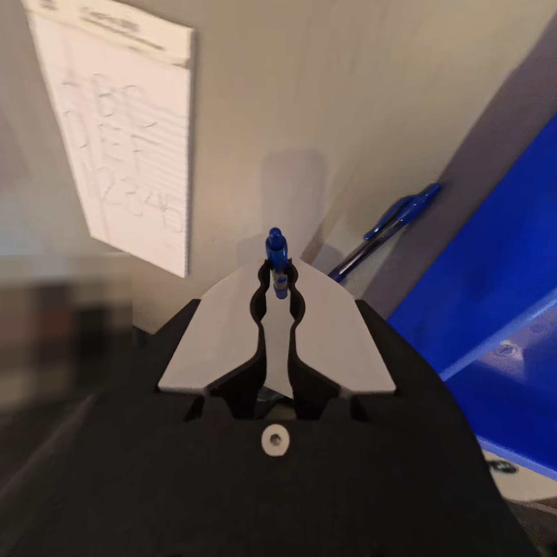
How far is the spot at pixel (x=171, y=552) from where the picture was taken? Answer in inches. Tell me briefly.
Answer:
The spot at pixel (x=171, y=552) lies at roughly 1.4 in from the camera.
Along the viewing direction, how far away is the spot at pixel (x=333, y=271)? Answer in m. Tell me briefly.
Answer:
The spot at pixel (x=333, y=271) lies at roughly 0.202 m from the camera.
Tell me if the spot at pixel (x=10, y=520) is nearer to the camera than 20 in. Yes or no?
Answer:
yes
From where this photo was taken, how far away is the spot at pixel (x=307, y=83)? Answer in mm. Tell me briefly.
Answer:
The spot at pixel (x=307, y=83) sits 143 mm from the camera.
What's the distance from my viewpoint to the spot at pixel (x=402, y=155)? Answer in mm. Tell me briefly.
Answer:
The spot at pixel (x=402, y=155) appears at a camera distance of 148 mm.
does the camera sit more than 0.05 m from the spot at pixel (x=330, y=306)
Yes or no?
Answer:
yes
